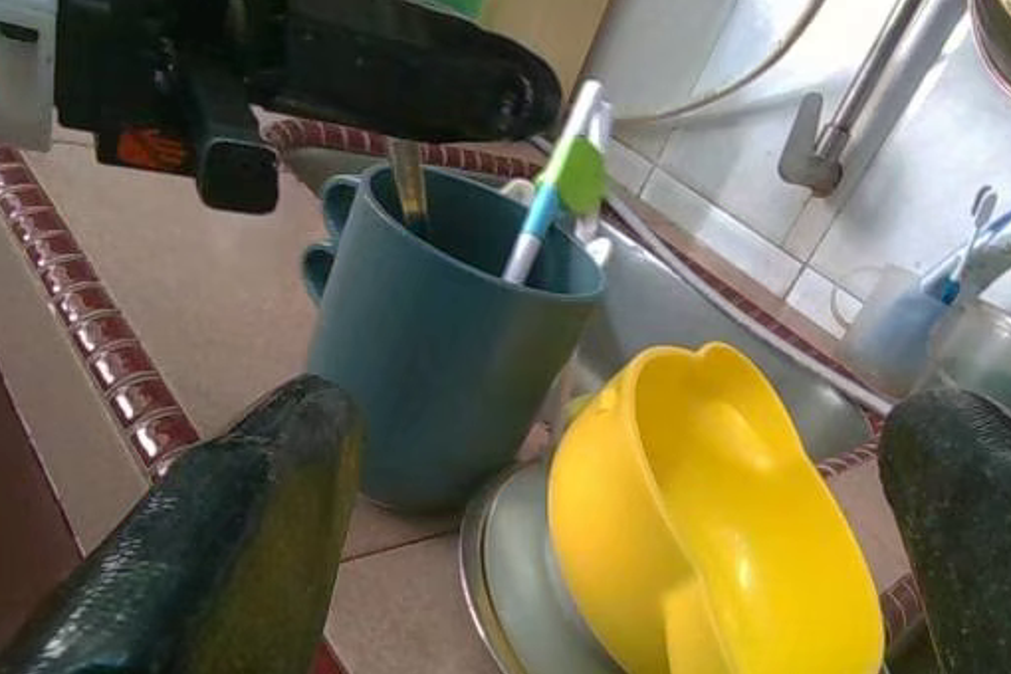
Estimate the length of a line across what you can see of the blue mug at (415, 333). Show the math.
Physical size ≈ 7.8 cm
Edge pixels: (325, 282), (541, 405)
Size in the image = √((541 - 325)² + (405 - 282)²) = 249 px
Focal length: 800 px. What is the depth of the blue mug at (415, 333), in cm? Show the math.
Depth = focal length × physical size / size in the image = 800 × 7.8 / 249 = 25.1 cm
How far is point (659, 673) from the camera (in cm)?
19.4
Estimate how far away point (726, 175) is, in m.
0.735
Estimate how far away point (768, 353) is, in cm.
62.2
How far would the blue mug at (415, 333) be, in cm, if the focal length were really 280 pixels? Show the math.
Depth = focal length × physical size / size in the image = 280 × 7.8 / 249 = 8.8 cm
